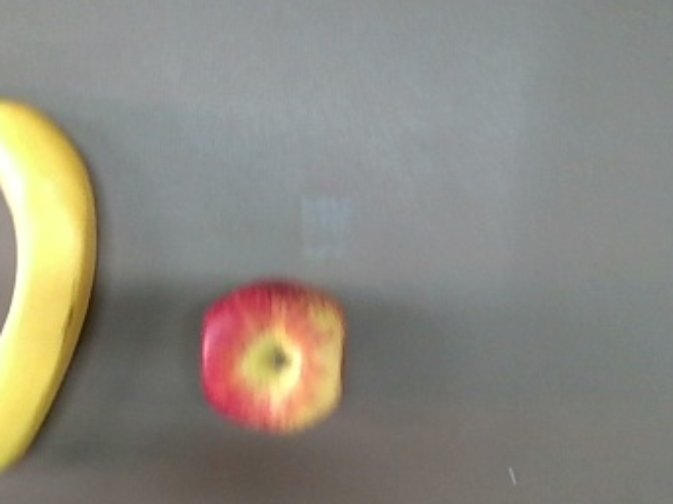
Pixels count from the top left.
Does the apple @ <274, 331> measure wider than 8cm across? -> No
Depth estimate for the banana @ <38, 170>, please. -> 34.3cm
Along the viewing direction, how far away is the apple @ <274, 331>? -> 33.3cm
